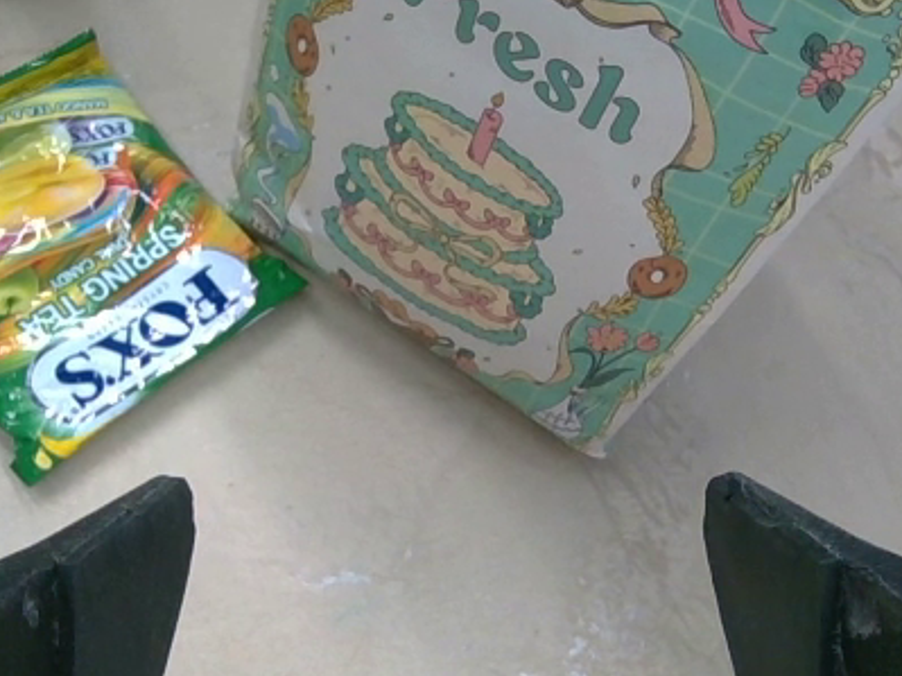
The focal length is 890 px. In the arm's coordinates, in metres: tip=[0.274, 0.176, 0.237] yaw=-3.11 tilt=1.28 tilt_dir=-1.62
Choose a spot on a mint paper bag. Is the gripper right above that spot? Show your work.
Mint paper bag: at (561, 82)
Going straight down, the gripper lands at: (302, 643)
Error right in the image ≈ 0.051 m
Error up in the image ≈ 0.148 m
Image right, in the arm's axes = (cos(yaw), sin(yaw)) = (cos(-3.11), sin(-3.11)) = (-1.000, -0.032)
Image up, in the arm's axes = (-sin(yaw), cos(yaw)) = (0.032, -1.000)
Move = error right * image right + error up * image up = 0.051 * (-1.000, -0.032) + 0.148 * (0.032, -1.000) = (-0.046, -0.150) m
New position = tip + move = (0.274, 0.176) + (-0.046, -0.150) = (0.228, 0.026) m
Length of the move = sqrt((-0.046)^2 + (-0.150)^2) = 0.157 m
Lined up (within 0.02 m)? 0.157 >= 0.02, so no
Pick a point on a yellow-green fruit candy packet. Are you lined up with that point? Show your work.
Yellow-green fruit candy packet: at (35, 222)
Going straight down, the gripper lands at: (302, 643)
Error right in the image ≈ -0.120 m
Error up in the image ≈ 0.156 m
Image right, in the arm's axes = (cos(yaw), sin(yaw)) = (cos(-3.11), sin(-3.11)) = (-1.000, -0.032)
Image up, in the arm's axes = (-sin(yaw), cos(yaw)) = (0.032, -1.000)
Move = error right * image right + error up * image up = -0.120 * (-1.000, -0.032) + 0.156 * (0.032, -1.000) = (0.125, -0.152) m
New position = tip + move = (0.274, 0.176) + (0.125, -0.152) = (0.399, 0.024) m
Length of the move = sqrt(0.125^2 + (-0.152)^2) = 0.197 m
Lined up (within 0.02 m)? 0.197 >= 0.02, so no
